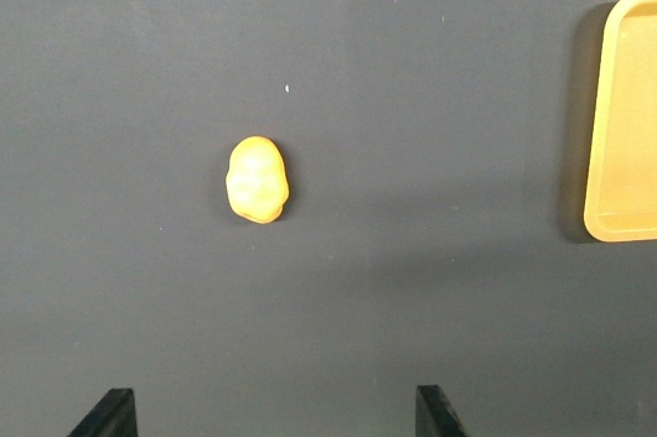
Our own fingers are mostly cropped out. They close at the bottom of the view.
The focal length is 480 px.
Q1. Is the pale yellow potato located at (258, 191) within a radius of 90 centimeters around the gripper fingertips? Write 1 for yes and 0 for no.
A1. 1

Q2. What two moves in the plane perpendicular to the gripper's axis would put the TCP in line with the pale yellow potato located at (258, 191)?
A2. 4.1 centimeters left; 8.0 centimeters up

